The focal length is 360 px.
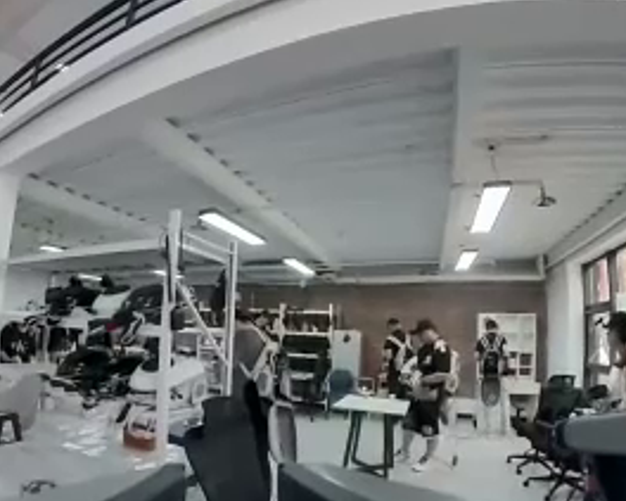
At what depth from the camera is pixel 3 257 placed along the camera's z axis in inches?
93.31

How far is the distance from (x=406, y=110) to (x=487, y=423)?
479.0 centimetres

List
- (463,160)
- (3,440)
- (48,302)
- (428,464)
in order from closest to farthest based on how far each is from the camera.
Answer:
(3,440), (48,302), (463,160), (428,464)

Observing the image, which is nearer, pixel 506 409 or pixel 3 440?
pixel 3 440

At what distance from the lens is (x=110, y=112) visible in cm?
187.2

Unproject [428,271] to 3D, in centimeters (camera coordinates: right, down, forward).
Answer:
(185.3, 32.2, 578.5)

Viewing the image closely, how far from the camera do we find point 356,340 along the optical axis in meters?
5.582

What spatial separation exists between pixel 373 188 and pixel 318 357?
3020mm

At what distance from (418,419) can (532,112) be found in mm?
3208

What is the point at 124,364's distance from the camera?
1.863 metres

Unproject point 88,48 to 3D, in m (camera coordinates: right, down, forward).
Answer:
(-1.829, -1.812, 2.522)

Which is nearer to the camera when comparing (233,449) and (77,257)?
(233,449)

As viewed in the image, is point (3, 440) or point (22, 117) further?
point (22, 117)

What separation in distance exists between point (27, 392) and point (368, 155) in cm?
313.9

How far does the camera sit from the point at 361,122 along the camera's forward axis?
8.652 ft

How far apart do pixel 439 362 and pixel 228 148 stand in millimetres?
2979

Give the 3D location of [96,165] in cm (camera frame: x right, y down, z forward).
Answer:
(-206.6, -88.9, 305.3)

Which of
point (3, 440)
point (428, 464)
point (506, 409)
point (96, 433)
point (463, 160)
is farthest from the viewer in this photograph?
point (506, 409)

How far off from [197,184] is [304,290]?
2964 mm

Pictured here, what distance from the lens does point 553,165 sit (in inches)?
120.84

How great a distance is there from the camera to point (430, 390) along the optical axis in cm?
373.6

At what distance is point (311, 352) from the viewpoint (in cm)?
560.9

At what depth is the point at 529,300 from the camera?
537.6cm
